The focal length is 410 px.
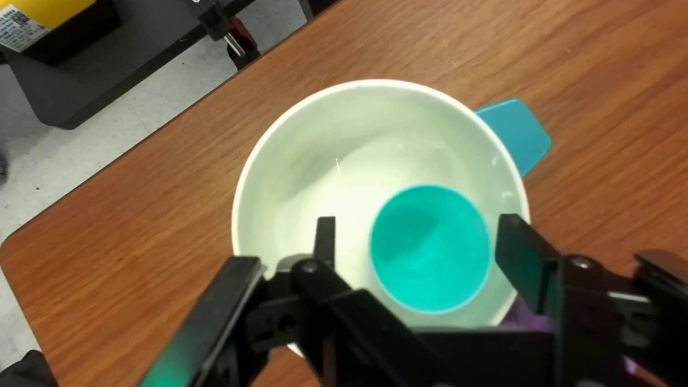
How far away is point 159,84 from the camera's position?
1.062m

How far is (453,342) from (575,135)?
0.602 ft

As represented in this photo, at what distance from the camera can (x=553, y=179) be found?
0.743ft

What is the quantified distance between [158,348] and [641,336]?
24.0cm

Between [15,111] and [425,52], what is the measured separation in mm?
1269

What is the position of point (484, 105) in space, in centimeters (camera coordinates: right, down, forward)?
(8.0, -5.0, 23.4)

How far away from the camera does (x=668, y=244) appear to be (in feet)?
0.708

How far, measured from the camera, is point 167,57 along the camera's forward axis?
32.3 cm

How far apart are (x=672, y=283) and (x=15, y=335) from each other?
1382 mm

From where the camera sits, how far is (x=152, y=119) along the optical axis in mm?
1059

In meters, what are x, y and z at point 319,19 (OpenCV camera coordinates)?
(-0.014, -0.105, 0.247)

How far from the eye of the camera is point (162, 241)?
0.249 metres

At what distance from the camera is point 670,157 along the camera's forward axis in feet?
0.720

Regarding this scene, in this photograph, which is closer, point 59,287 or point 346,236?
point 346,236

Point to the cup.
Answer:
[431, 250]

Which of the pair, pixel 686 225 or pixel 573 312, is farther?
pixel 686 225

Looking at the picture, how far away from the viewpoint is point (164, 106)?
1057 millimetres

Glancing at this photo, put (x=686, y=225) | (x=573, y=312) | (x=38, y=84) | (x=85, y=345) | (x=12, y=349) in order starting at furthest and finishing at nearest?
(x=12, y=349) > (x=38, y=84) > (x=85, y=345) > (x=686, y=225) > (x=573, y=312)
